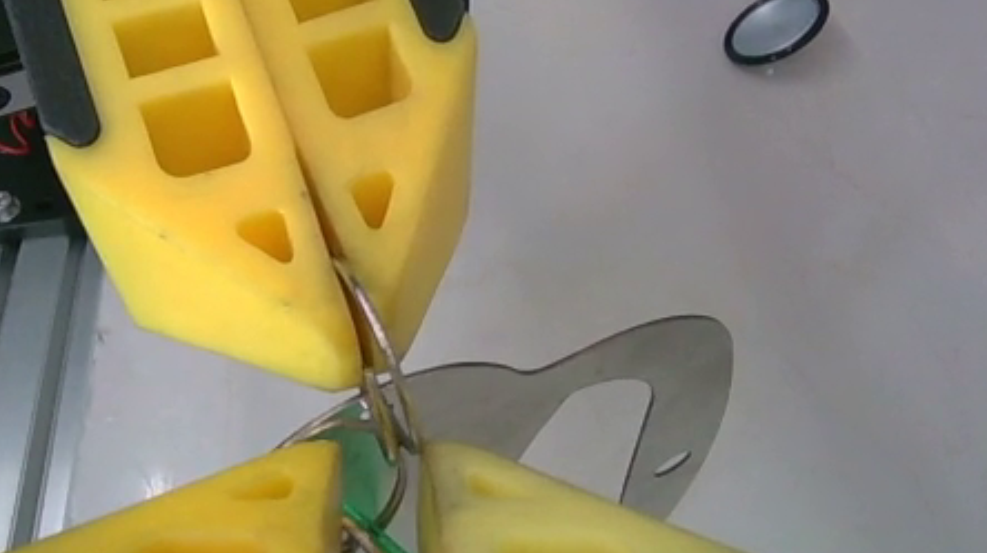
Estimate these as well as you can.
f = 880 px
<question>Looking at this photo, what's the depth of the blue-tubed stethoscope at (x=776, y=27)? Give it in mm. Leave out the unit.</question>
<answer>385</answer>
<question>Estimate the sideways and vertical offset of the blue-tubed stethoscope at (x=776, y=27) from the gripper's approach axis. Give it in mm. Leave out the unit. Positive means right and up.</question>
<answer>(176, -43)</answer>
